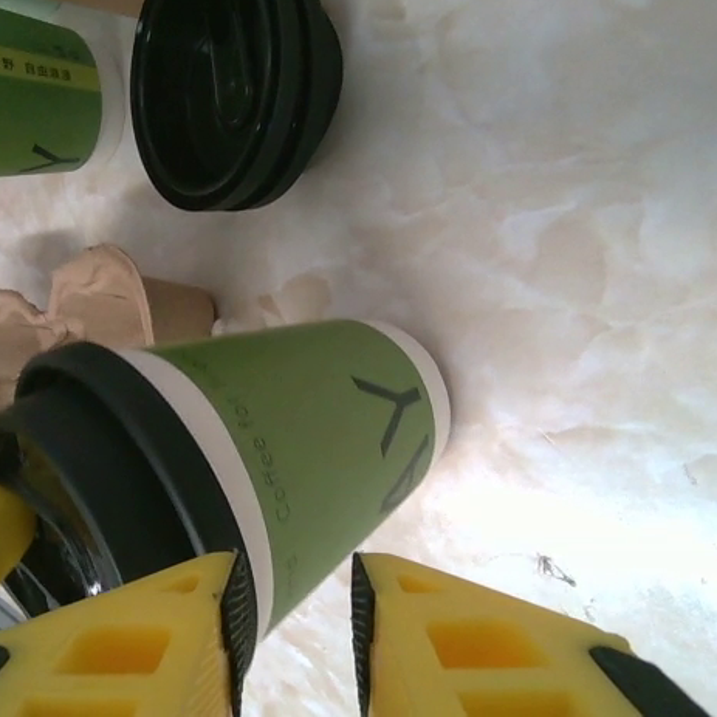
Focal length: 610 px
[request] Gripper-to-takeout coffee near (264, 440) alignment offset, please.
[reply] 0.7cm left and 0.0cm up.
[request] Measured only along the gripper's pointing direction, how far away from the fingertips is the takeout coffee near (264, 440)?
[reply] Approximately 3.8cm.
